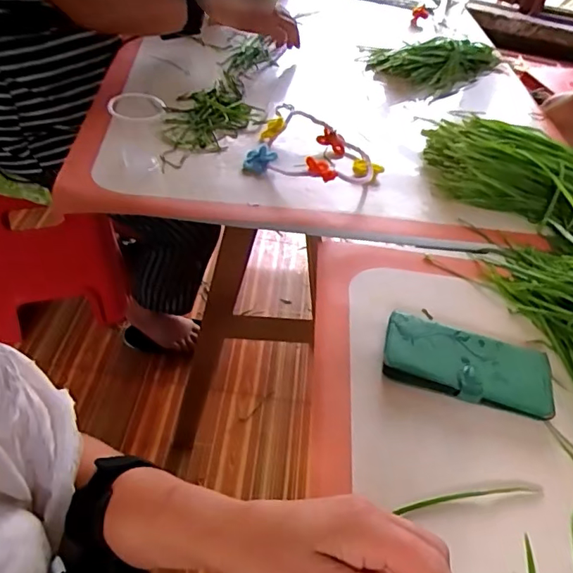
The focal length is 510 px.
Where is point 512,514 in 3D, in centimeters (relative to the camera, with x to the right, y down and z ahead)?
(18.2, 18.3, 40.5)

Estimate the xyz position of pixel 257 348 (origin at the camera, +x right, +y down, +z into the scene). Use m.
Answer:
(-0.077, 0.165, 1.349)

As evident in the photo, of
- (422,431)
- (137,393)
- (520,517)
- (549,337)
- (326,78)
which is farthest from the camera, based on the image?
(137,393)

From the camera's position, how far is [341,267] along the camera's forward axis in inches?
22.47

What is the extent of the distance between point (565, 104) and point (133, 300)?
1057 millimetres

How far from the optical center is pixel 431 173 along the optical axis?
2.398ft

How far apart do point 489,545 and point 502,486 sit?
0.173 ft

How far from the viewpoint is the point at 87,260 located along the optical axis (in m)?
1.341

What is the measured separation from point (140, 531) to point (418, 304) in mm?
361

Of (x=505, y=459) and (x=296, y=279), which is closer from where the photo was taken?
(x=505, y=459)

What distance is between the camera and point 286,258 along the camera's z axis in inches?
63.44

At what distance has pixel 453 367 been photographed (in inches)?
18.82

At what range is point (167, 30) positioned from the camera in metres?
0.807

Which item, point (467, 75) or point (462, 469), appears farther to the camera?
point (467, 75)

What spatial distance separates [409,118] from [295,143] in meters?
0.248

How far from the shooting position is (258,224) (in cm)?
61.7

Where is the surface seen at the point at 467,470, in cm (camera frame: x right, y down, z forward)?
(15.2, 15.5, 42.5)

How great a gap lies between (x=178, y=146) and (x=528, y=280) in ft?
1.544

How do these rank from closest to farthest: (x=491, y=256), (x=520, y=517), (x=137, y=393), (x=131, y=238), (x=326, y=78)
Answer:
(x=520, y=517)
(x=491, y=256)
(x=326, y=78)
(x=137, y=393)
(x=131, y=238)

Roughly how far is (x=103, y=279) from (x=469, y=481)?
3.738 feet

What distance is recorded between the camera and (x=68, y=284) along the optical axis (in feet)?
4.369

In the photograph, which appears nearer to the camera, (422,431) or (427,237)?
(422,431)

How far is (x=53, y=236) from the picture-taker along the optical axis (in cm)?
131.7
